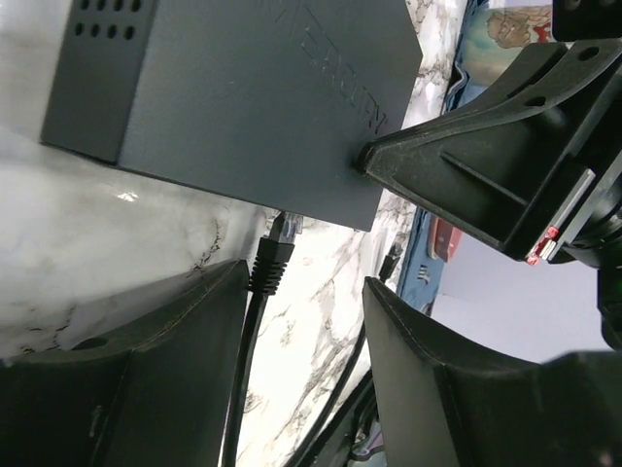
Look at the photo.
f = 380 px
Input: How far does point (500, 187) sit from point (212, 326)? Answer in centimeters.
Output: It's about 13.7 centimeters.
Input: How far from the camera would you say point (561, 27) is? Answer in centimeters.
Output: Somewhere near 20.6 centimeters.
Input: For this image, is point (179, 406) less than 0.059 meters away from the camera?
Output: no
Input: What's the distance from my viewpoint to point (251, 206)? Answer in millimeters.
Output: Point (251, 206) sits about 148 millimeters away.
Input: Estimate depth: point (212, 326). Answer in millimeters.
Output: Estimated at 111 millimeters.
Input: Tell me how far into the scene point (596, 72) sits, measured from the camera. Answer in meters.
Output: About 0.157 meters.
